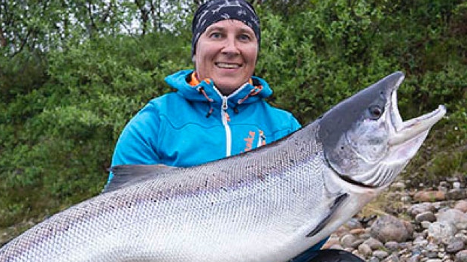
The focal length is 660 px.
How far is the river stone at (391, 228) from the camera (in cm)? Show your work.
Opposite edges: (370, 228), (413, 228)
Physical span ≈ 39.0 cm
Span in the image = 413 - 370 = 43 px
Depth = focal length × physical span / span in the image = 660 × 39.0 / 43 = 598.6 cm
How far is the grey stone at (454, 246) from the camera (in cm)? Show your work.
Opposite edges: (444, 245), (465, 245)
Physical span ≈ 16.9 cm
Span in the image = 465 - 444 = 21 px
Depth = focal length × physical span / span in the image = 660 × 16.9 / 21 = 531.1 cm
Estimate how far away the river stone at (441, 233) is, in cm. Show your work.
Opposite edges: (426, 231), (456, 231)
Physical span ≈ 25.7 cm
Span in the image = 456 - 426 = 30 px
Depth = focal length × physical span / span in the image = 660 × 25.7 / 30 = 565.4 cm
